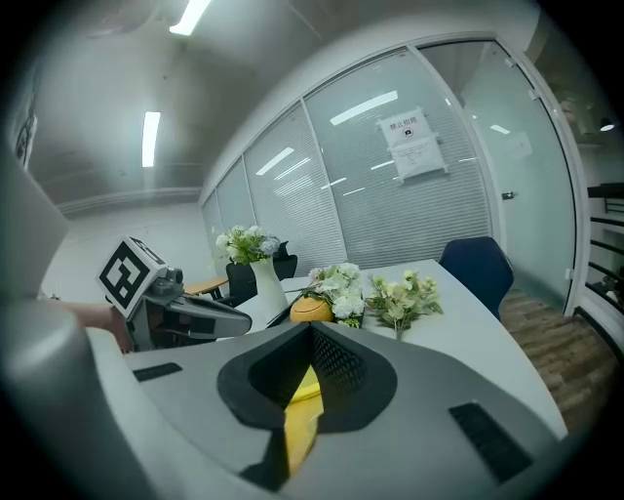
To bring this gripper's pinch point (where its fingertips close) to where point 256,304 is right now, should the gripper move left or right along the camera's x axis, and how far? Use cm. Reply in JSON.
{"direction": "left", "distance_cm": 27.1}

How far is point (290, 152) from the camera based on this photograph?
1333 mm

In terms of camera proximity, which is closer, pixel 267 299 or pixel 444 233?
pixel 267 299

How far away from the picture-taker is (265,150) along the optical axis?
4.999 ft

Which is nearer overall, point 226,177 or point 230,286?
point 230,286

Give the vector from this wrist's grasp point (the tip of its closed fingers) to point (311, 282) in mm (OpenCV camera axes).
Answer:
(7, 81, 469)

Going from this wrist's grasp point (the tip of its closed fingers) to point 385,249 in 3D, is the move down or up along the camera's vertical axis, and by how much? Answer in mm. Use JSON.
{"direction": "up", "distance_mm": 50}

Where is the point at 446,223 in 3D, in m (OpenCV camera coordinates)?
(0.877, -0.169, 0.753)

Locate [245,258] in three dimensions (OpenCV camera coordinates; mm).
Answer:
(-196, 27, 414)

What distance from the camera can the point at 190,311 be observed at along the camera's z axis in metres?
0.125

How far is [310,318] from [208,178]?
3.667 m

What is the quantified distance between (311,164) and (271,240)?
3.548ft

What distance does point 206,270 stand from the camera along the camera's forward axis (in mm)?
3088

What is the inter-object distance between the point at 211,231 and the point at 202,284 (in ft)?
5.539

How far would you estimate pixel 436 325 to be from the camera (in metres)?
0.263

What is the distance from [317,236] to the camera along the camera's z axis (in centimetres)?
133.7

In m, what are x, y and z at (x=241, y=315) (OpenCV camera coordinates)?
(-0.093, 0.089, 0.175)

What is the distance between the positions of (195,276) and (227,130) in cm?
313.1

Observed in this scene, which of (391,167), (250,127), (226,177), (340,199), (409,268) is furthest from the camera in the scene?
(226,177)

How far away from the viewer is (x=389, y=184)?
911mm

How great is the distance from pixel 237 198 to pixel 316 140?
4.899 feet

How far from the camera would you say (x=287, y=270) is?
1234mm

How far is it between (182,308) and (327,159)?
1.330m

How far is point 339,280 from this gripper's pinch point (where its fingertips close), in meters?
0.235

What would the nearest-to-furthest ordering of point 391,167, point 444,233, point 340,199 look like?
1. point 444,233
2. point 391,167
3. point 340,199

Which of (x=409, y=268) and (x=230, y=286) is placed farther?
(x=230, y=286)

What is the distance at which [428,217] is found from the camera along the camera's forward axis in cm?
81.3
